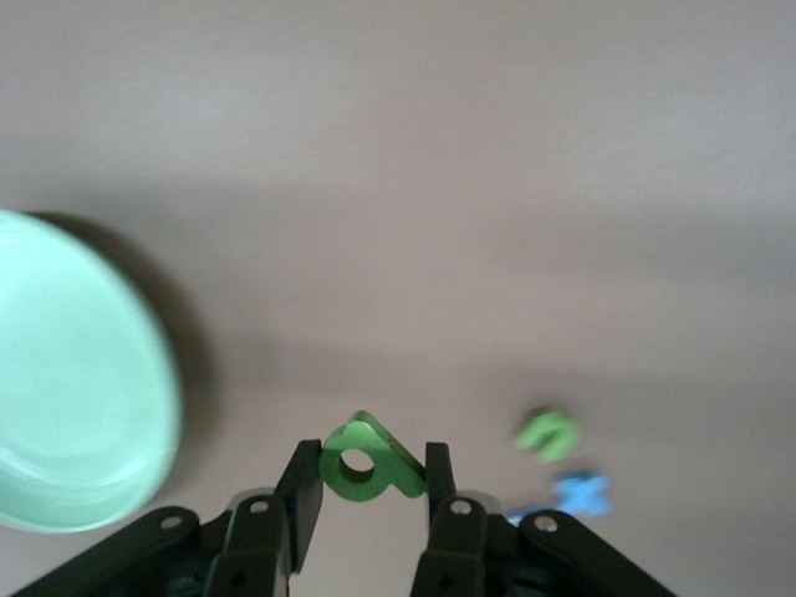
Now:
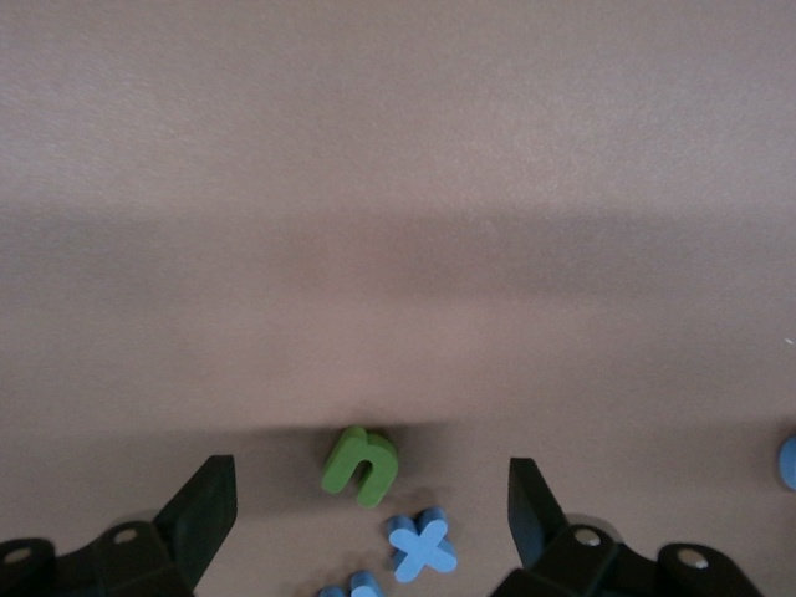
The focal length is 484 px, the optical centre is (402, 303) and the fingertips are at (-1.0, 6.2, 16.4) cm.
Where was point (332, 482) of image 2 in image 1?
[523, 441]
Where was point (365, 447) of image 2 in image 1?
[555, 421]
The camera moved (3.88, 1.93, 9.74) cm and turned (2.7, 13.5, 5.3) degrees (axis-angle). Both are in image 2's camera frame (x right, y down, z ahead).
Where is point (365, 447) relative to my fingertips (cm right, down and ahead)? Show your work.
Same point in image 1: (555, 421)
Lens distortion: small
With the camera's turn undone = (555, 421) rotated by (-2.7, -13.5, -5.3) degrees = (448, 430)
Disparity in x = 448 - 365 = 83 px
Pixels from centre = 448 - 402 = 46 px
Depth = (focal length × move right - pixels from centre × move ahead) / disparity = (484 × 3.88 - 46 × 9.74) / 83 = (1877.92 - 448.04) / 83 = 1429.88 / 83 = 17.2 cm
Right of the camera = (x - centre x) × depth / focal length = (365 - 402) × 17.2 / 484 = -1.3 cm
Down from the camera = (y - centre y) × depth / focal length = (447 - 303) × 17.2 / 484 = 5.1 cm
Offset = (right, down, depth) - fingertips = (-1.3, 5.1, 17.2) - (-1.0, 6.2, 16.4) = (-0.3, -1.1, 0.8) cm
Would the fingertips close on that exact spot? maybe
